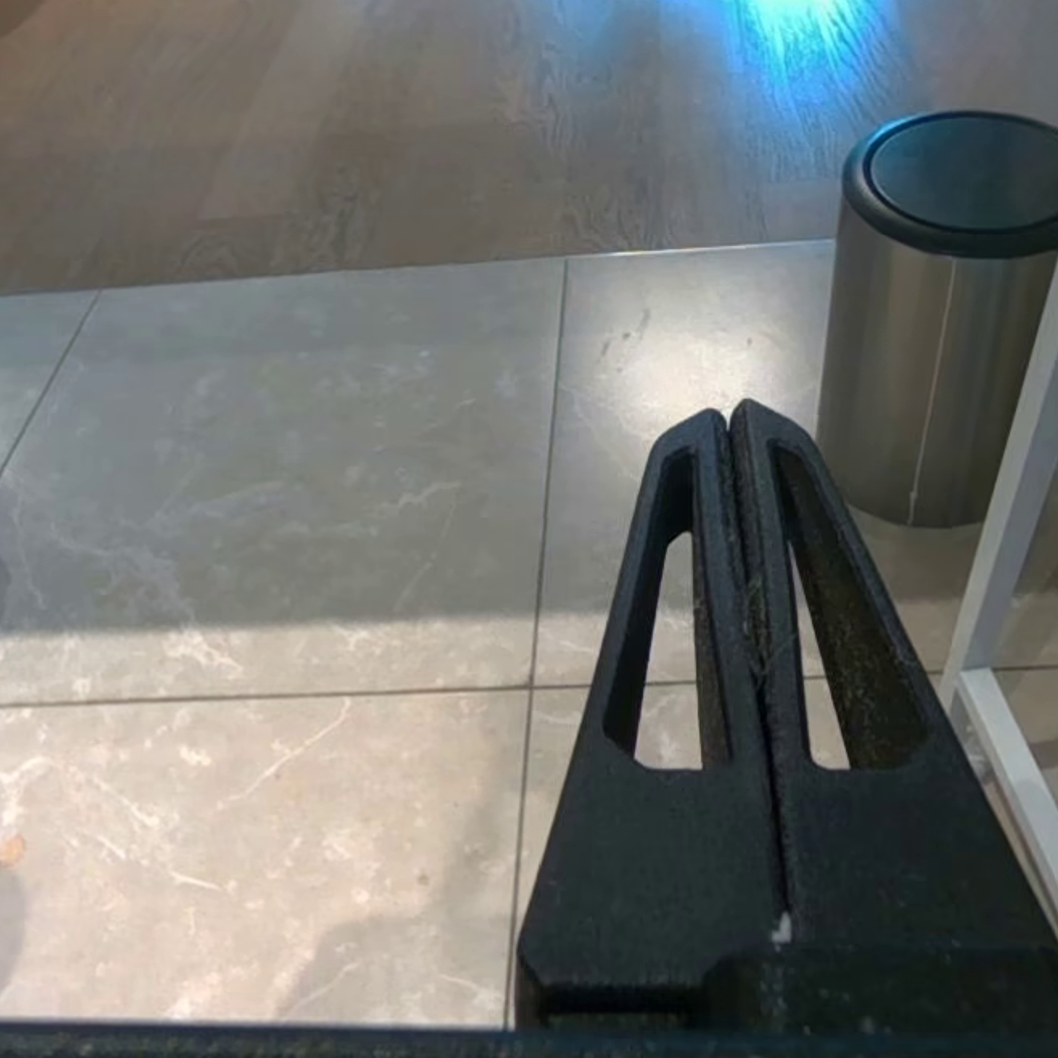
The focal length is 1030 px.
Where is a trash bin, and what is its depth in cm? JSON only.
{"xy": [960, 179], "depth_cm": 78.9}
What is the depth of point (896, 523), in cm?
95.2
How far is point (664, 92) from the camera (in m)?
1.477
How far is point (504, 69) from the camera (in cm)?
154.5
